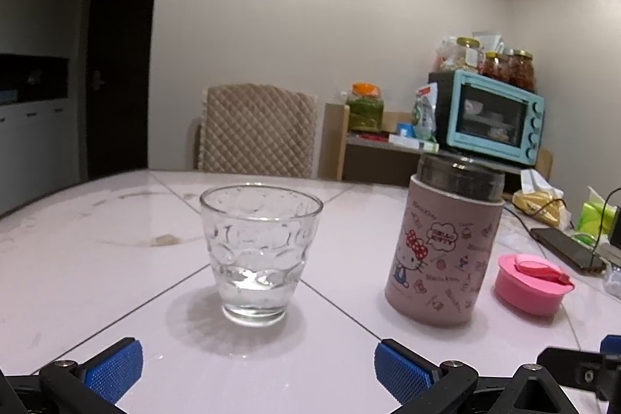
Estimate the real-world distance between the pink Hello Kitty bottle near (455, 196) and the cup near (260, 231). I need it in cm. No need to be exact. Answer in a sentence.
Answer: The vector from the pink Hello Kitty bottle near (455, 196) to the cup near (260, 231) has a length of 14 cm.
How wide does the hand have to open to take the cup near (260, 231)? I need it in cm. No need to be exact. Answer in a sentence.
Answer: Edge to edge, the cup near (260, 231) spans 7 cm.
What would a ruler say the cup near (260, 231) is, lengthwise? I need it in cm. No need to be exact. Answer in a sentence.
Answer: The span of the cup near (260, 231) along its longest direction is 11 cm.
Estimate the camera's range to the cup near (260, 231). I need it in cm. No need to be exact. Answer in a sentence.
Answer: Along the camera's viewing axis, the cup near (260, 231) is 22 cm out.
